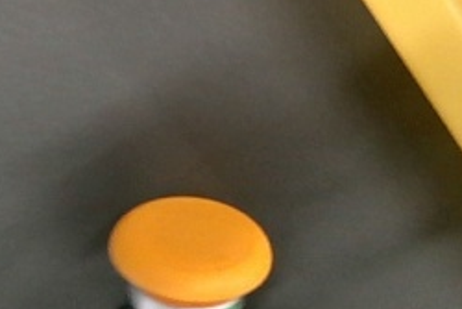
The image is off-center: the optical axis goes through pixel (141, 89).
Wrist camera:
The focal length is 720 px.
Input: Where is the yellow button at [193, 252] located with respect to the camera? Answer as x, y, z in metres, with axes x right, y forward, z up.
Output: (0.012, 0.167, -0.038)
